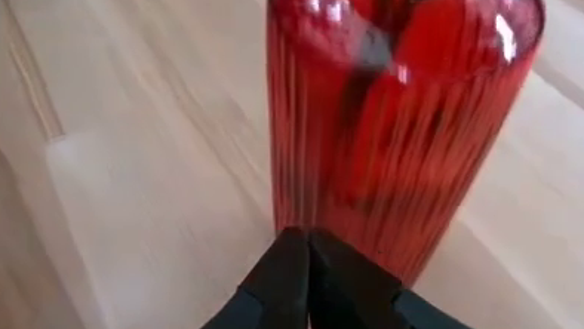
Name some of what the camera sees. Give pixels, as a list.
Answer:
- red vase (405, 134)

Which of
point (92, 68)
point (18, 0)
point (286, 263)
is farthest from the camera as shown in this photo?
point (18, 0)

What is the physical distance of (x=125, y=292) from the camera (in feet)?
0.569

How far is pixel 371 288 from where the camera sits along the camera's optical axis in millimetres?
75

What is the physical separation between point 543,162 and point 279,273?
17.1cm

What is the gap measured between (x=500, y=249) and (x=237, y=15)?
184 mm

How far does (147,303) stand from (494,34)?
5.56 inches

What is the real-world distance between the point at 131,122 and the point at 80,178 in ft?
0.120

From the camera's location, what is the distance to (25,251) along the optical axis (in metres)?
0.184

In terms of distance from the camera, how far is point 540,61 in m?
0.248

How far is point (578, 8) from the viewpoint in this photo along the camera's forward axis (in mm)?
275

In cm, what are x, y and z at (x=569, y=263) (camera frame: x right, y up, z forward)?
(10.2, -3.6, 18.1)

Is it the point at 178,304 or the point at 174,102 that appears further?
the point at 174,102

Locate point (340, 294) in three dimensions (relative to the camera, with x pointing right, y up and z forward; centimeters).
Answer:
(0.7, -2.0, 7.6)

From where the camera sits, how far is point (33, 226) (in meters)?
0.191

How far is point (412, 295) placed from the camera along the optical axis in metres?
0.073

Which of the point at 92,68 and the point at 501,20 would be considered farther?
the point at 92,68

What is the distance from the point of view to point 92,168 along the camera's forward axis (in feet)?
0.685
